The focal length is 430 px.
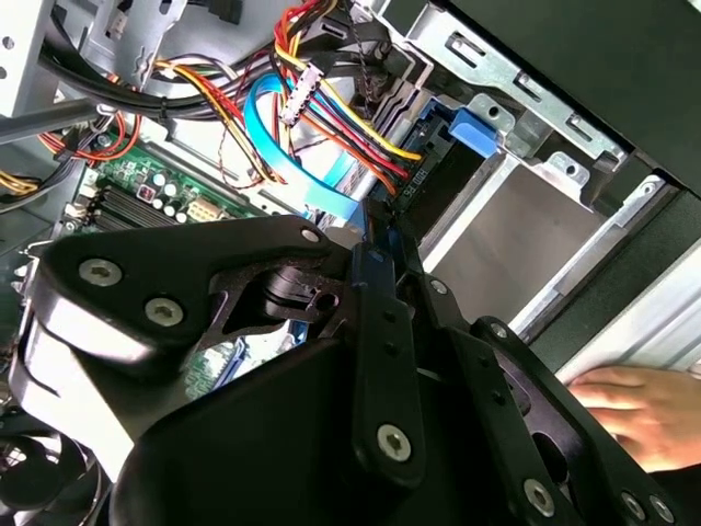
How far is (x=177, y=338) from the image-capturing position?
0.069 metres

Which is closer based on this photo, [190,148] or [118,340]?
[118,340]

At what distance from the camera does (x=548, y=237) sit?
21.1cm

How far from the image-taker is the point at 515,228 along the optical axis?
0.249 m

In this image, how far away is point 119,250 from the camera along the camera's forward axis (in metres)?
0.079

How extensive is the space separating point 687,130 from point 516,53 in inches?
2.42

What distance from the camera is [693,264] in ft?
1.141

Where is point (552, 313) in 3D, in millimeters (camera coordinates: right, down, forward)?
(79, 20, 167)

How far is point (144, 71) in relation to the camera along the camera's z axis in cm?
23.3

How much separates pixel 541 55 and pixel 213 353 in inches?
12.97

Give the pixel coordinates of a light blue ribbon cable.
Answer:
(296, 166)

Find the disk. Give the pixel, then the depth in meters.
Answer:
(513,239), 0.246 meters

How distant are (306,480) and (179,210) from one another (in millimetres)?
279

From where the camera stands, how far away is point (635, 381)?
372mm

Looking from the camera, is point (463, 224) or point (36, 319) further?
point (463, 224)

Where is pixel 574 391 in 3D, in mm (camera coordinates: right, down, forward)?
(204, 119, 389)

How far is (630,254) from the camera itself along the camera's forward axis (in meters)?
0.154

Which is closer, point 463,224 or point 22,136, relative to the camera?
point 463,224

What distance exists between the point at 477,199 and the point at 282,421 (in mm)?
124
